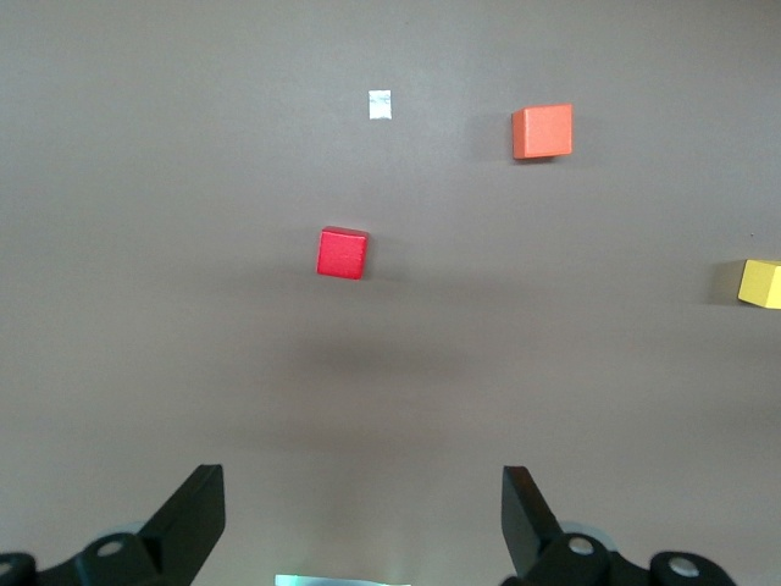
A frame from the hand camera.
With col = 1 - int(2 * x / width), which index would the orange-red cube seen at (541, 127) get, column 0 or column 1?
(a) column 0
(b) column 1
(a) column 0
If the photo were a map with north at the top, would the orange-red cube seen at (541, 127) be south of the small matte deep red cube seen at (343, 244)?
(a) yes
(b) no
(b) no
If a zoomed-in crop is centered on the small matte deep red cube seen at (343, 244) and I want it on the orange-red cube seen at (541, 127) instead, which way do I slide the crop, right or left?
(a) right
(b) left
(a) right
